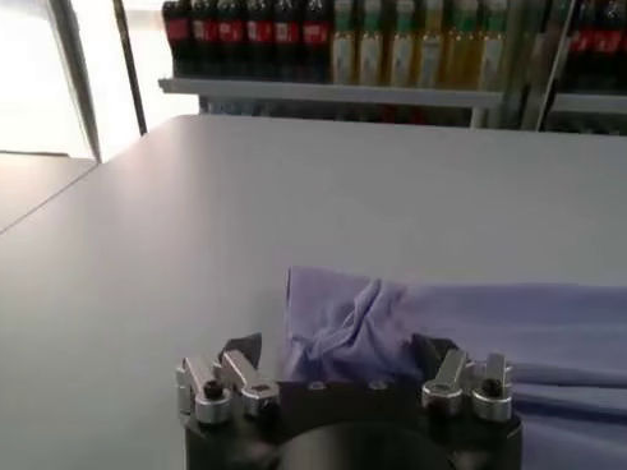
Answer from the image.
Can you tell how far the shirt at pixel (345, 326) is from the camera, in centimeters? About 25.2 centimeters.
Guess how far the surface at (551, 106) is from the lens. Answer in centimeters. About 97.2 centimeters.
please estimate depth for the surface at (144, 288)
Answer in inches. About 11.4 inches.
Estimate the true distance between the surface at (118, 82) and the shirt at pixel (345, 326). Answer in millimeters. About 1856 millimeters.
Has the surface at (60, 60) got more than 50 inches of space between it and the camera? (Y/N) Y.
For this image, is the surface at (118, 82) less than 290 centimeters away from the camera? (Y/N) Y.
